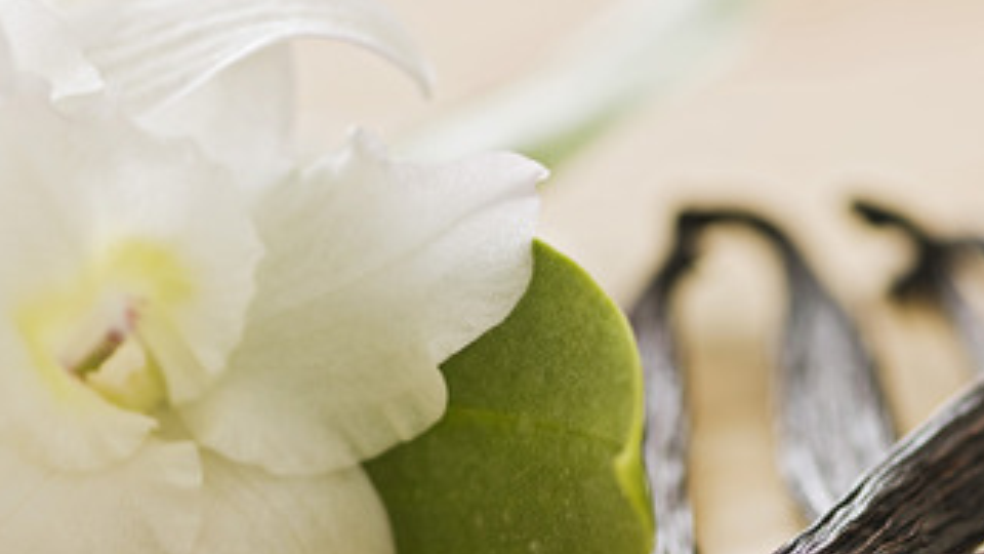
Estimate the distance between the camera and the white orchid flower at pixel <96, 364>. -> Around 8.7 inches
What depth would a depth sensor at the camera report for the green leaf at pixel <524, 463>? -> Around 8.9 inches
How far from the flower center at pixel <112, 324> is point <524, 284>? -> Around 1.1 inches
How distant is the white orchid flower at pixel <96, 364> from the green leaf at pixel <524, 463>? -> Around 1.2 inches
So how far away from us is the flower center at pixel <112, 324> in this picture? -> Around 8.6 inches
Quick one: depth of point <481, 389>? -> Around 9.0 inches
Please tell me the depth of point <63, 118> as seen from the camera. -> Around 8.2 inches
